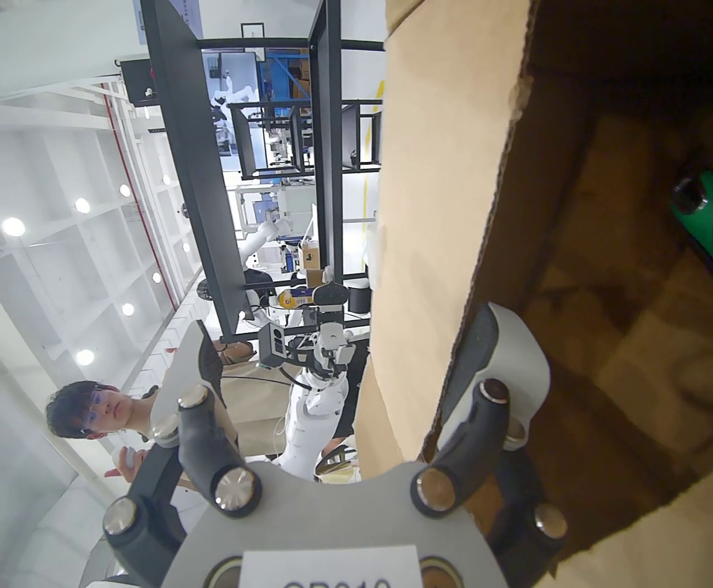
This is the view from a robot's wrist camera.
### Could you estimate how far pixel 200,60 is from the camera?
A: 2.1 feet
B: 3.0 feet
A: 2.1 feet

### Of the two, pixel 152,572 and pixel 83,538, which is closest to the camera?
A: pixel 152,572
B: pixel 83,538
A: pixel 152,572

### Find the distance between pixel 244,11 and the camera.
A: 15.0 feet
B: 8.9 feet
B: 8.9 feet

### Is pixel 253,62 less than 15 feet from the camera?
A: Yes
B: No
A: Yes

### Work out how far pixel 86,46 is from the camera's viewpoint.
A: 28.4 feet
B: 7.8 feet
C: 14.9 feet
B: 7.8 feet

